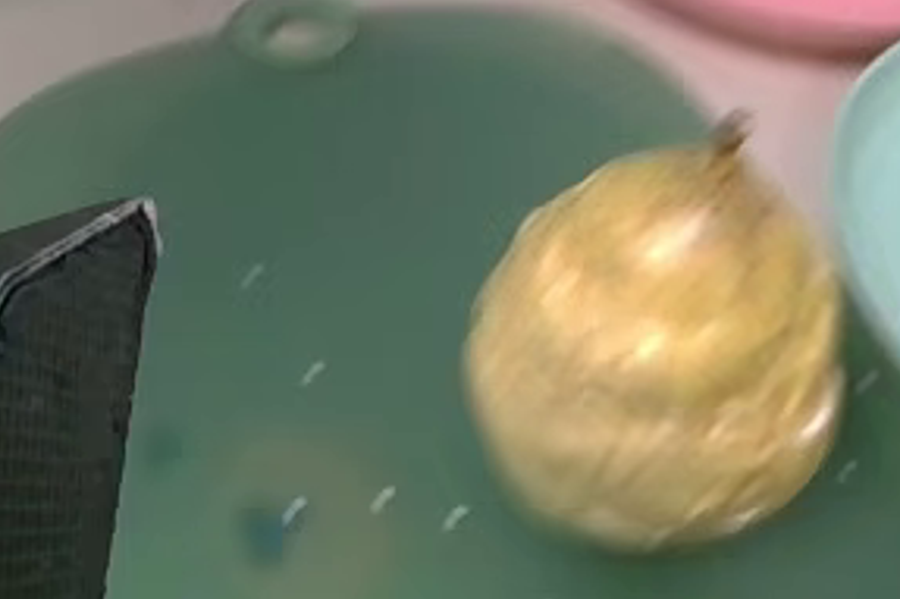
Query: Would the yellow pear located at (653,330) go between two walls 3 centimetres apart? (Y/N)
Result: N
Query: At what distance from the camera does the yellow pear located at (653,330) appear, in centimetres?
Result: Roughly 21.7 centimetres from the viewpoint.
